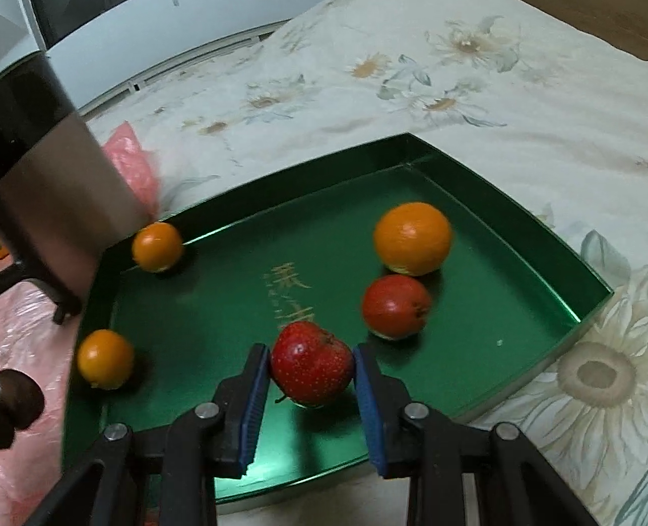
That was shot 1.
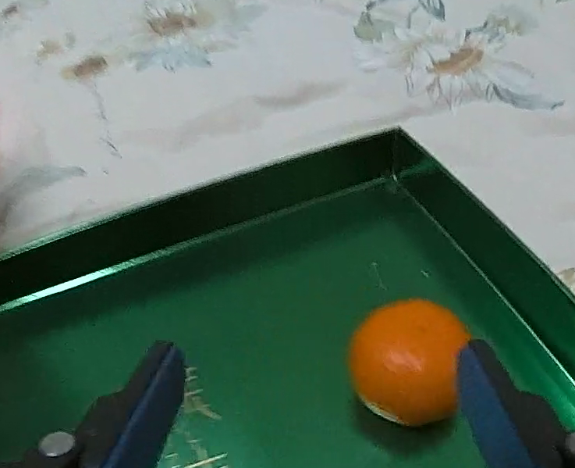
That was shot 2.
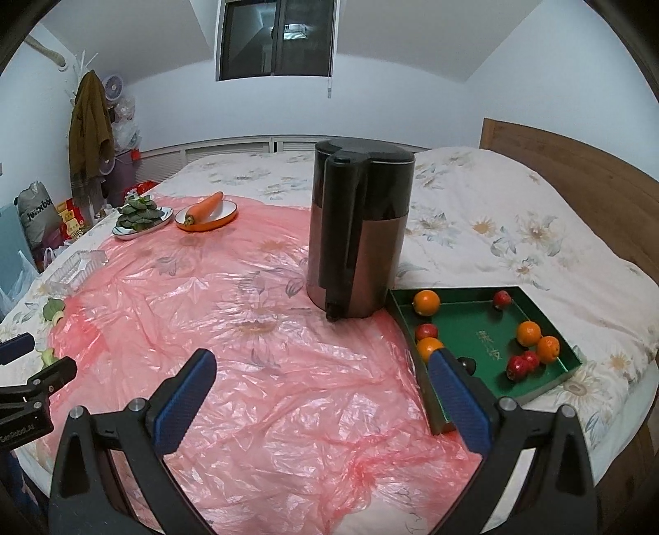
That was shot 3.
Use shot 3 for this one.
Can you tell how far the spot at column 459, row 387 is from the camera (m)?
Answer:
roughly 0.074m
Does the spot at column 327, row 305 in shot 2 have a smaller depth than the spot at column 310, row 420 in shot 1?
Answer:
nope
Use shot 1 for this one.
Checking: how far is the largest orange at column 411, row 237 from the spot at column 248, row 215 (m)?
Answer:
roughly 0.149m
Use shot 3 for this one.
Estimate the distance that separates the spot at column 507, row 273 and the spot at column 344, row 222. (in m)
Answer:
roughly 0.458m
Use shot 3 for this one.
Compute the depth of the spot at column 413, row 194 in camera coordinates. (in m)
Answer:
roughly 0.846m
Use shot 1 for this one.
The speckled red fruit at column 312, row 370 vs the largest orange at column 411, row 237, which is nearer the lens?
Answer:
the speckled red fruit
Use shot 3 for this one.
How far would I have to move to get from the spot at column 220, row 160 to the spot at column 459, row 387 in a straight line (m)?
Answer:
roughly 1.463m
